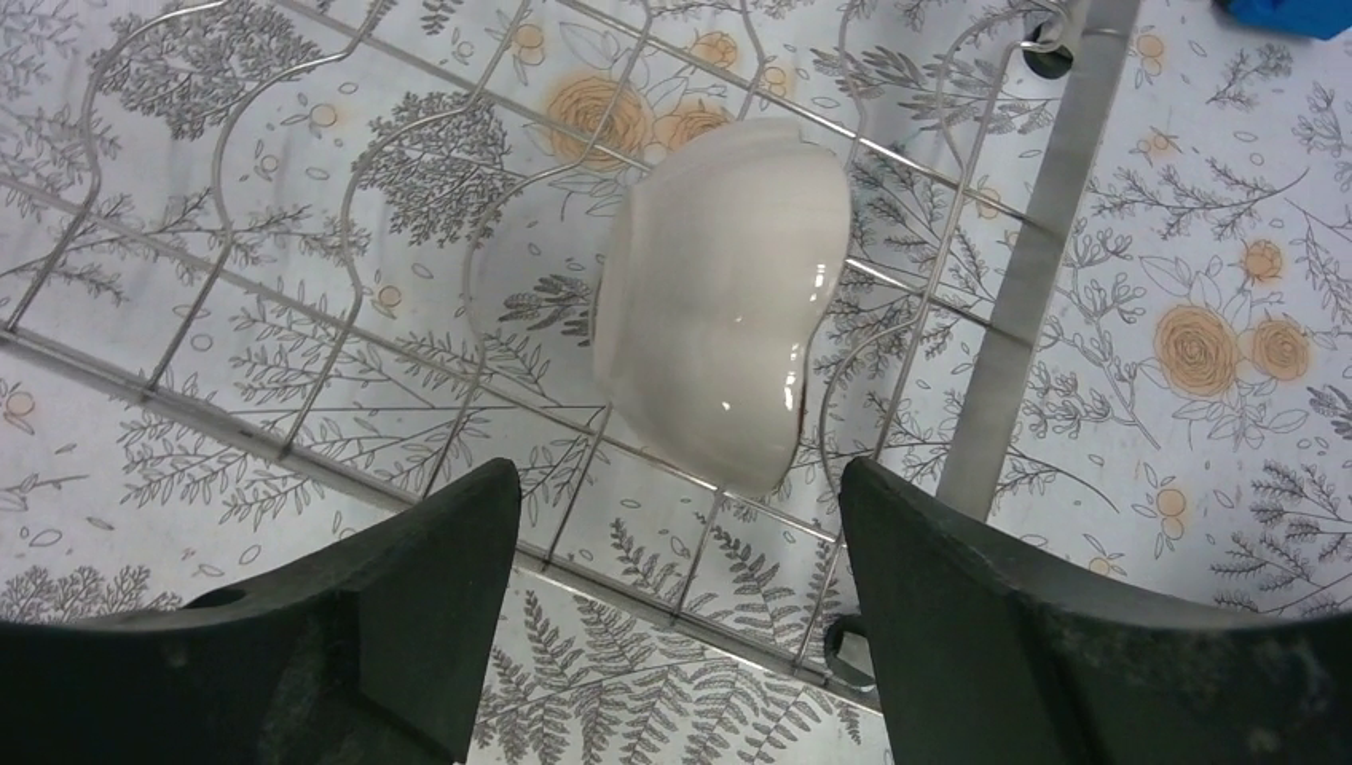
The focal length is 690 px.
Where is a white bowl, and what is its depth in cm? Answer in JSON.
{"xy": [729, 235], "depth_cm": 13.9}
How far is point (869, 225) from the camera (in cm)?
27.2
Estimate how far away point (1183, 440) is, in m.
0.277
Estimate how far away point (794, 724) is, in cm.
23.7
